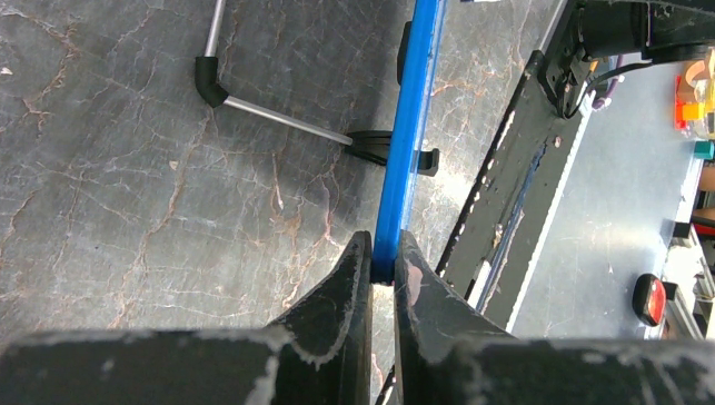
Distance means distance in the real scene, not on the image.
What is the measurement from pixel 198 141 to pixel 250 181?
0.04 metres

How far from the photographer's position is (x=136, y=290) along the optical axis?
9.28 inches

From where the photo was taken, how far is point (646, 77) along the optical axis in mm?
654

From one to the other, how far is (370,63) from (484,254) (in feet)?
0.66

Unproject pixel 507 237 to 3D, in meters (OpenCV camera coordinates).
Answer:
(0.140, 0.032, 0.440)

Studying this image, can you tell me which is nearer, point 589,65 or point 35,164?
point 35,164

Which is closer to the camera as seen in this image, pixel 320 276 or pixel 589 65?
pixel 320 276

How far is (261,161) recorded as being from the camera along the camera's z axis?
273 mm

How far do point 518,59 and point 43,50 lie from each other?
370mm

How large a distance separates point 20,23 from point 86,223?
8.5cm

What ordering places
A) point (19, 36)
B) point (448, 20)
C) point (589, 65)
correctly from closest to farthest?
point (19, 36) → point (448, 20) → point (589, 65)

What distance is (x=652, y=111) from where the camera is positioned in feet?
2.22

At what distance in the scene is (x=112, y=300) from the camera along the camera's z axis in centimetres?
22.9

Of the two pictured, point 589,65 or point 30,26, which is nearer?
point 30,26

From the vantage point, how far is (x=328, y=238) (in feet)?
1.01

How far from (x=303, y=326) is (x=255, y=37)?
0.22 metres

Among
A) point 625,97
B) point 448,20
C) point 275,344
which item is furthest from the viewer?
point 625,97

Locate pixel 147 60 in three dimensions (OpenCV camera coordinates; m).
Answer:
(-0.099, -0.067, 0.229)

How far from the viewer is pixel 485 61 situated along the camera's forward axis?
1.317 feet

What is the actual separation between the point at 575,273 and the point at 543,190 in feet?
0.42

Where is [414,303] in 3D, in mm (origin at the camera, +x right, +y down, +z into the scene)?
(11, 19, 90)

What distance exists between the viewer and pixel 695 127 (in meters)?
0.79

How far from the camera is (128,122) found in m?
0.23
